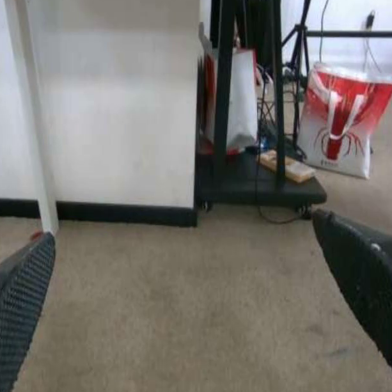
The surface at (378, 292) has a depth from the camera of 9.4 cm.
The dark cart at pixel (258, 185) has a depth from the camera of 103.2 cm.
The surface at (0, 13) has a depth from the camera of 75.0 cm.
